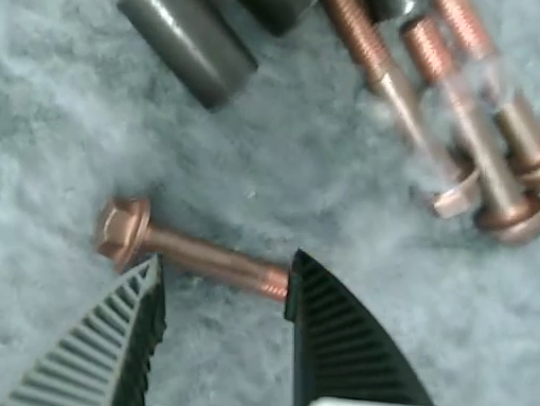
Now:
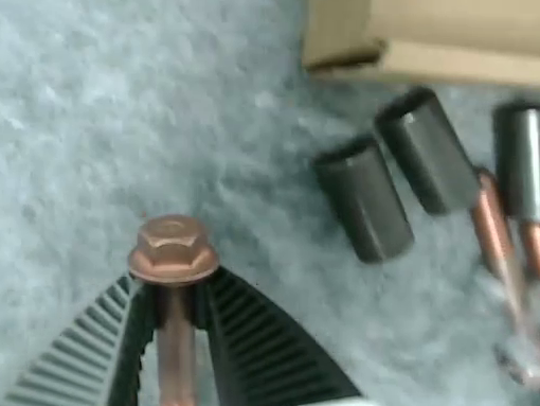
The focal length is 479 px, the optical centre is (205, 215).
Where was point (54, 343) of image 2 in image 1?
on the gripper
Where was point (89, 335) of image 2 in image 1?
on the gripper
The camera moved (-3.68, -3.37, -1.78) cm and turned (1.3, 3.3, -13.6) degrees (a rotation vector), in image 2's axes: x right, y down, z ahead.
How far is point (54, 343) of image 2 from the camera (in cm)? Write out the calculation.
Same point in image 1: it moves with the camera, so can't triangulate
Depth ≈ 9.3 cm
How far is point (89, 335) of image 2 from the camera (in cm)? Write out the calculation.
Same point in image 1: it moves with the camera, so can't triangulate
Depth ≈ 9.4 cm
